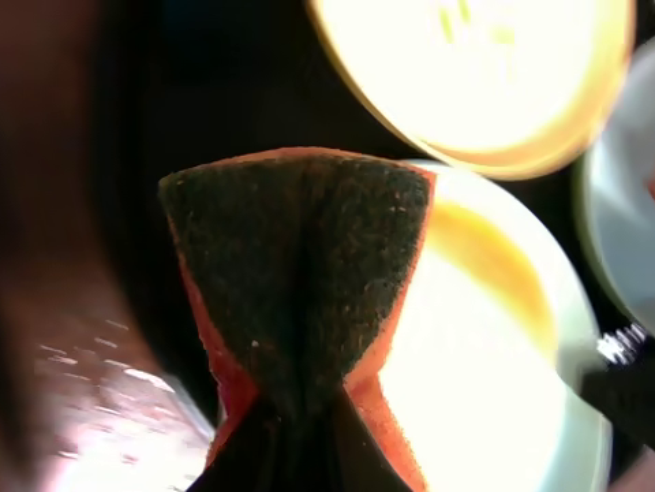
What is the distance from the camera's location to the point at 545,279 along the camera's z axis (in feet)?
0.733

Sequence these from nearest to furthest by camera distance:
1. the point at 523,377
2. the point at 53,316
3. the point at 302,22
the point at 53,316, the point at 302,22, the point at 523,377

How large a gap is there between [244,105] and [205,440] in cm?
12.8

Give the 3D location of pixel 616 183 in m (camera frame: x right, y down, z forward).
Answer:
(0.157, -0.034, 0.251)

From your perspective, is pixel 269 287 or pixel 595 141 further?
pixel 595 141

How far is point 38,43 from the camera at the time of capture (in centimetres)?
14.1

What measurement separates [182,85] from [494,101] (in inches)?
5.97

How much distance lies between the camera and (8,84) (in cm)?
13.7

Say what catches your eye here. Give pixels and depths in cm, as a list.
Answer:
- orange sponge (296, 260): 8.9 cm

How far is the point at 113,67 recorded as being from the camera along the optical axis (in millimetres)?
150

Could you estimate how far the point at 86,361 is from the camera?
0.147 m

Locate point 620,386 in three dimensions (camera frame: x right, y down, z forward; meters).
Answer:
(0.134, 0.065, 0.211)

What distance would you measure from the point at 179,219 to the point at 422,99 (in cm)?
15.1

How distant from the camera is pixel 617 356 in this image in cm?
24.8

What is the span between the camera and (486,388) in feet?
0.681

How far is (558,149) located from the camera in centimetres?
22.2

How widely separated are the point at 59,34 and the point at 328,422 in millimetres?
153
